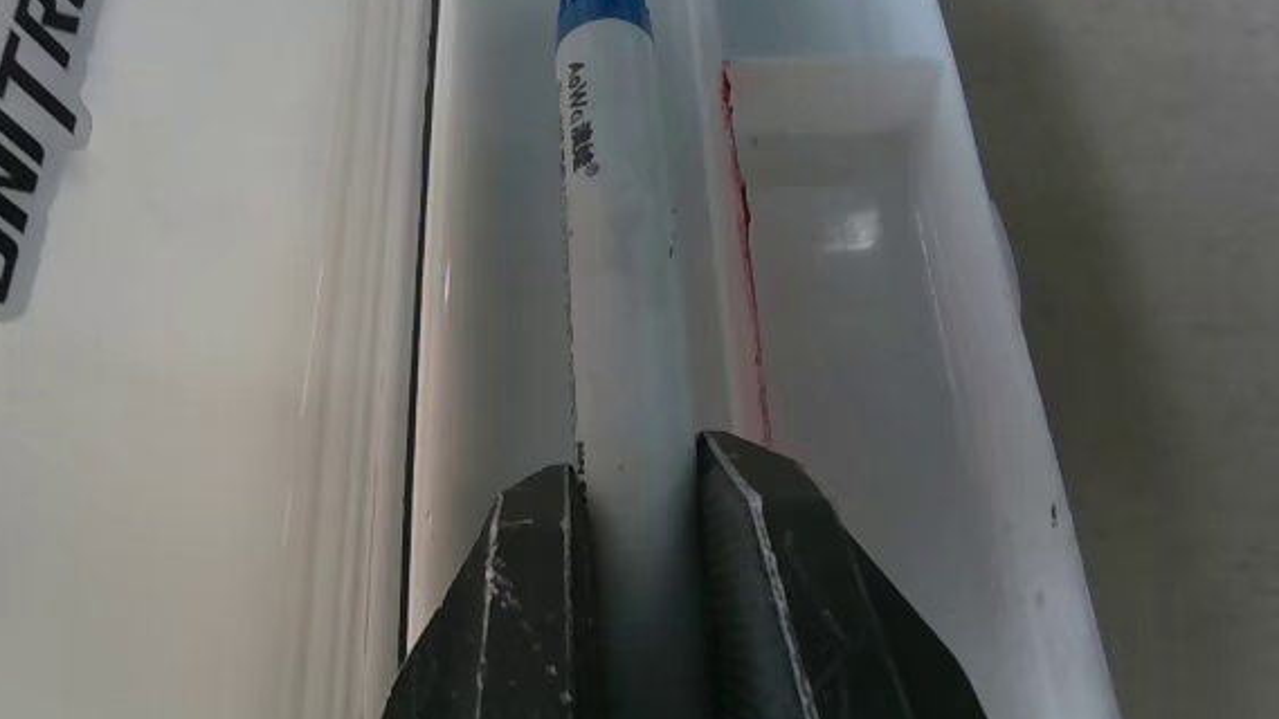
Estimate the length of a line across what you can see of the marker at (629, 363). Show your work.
Actual size: about 1.2 cm
Endpoints: (573, 368), (685, 360)
Apparent size = sqrt((685 - 573)^2 + (368 - 360)^2) = 112 px
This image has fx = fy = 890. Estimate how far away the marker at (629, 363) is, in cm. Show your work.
Distance from the camera = focal length * actual size / apparent size = 890 * 1.2 / 112 = 9.5 cm
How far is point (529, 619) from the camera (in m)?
0.07
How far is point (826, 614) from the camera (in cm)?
6.6
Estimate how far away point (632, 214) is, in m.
0.11
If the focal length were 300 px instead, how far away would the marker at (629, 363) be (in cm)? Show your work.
Distance from the camera = focal length * actual size / apparent size = 300 * 1.2 / 112 = 3.2 cm
